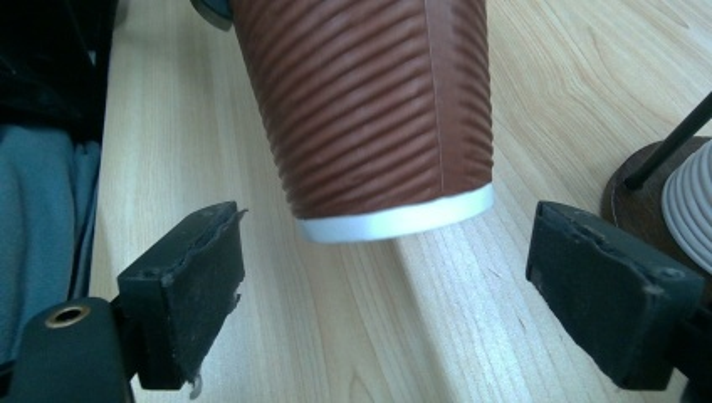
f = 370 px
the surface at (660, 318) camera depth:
0.060m.
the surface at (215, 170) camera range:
0.227m.
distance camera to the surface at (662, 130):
0.213m.
